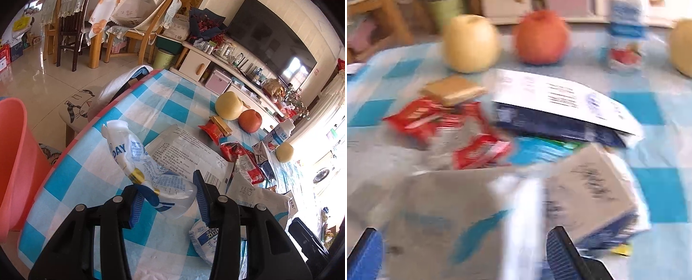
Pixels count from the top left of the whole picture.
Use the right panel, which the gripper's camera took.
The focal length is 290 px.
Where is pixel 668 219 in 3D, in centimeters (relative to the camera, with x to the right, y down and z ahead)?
(12.3, 6.1, 21.1)

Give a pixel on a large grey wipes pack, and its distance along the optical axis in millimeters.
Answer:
(457, 238), 154 millimeters

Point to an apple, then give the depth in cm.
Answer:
(539, 35), 35.6 cm

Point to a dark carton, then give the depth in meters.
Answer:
(561, 119), 0.258 meters

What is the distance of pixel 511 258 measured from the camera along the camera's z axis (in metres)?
0.131

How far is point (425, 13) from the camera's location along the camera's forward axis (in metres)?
1.584

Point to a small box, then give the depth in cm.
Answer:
[594, 195], 15.1 cm

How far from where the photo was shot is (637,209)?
0.138 meters

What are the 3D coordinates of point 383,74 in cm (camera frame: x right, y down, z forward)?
(-22.0, -11.2, 44.2)

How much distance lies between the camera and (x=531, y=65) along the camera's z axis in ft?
1.294

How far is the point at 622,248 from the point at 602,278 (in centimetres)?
13.1

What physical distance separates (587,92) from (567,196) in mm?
146

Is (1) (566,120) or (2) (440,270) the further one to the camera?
(1) (566,120)

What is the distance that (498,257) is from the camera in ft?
0.429

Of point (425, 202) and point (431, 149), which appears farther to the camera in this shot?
point (431, 149)

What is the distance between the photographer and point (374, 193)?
23.0cm

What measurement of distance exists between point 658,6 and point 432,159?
4.662 feet

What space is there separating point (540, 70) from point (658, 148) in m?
0.188

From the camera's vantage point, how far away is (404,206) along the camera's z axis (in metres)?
0.198

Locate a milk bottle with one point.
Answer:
(626, 28)

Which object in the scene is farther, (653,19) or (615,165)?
(653,19)

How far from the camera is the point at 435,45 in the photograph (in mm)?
493
